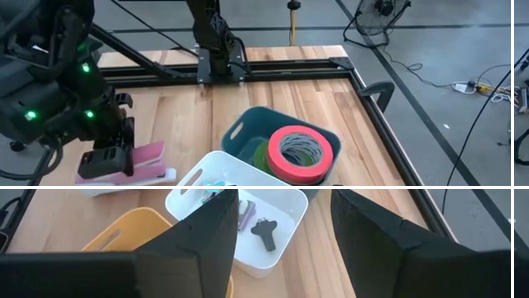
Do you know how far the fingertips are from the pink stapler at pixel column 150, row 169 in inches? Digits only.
16.6
